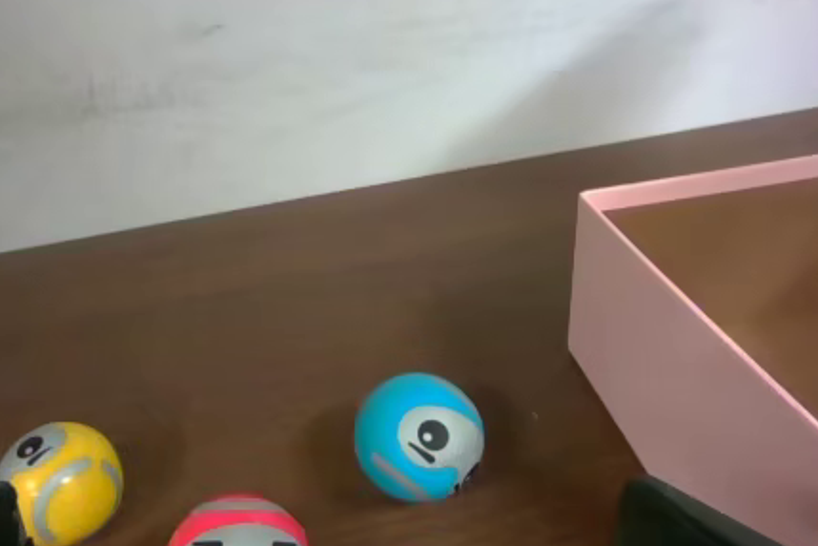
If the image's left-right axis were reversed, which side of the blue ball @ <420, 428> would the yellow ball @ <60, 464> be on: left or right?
right
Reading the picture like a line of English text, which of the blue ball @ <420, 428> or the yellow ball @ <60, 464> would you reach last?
the blue ball
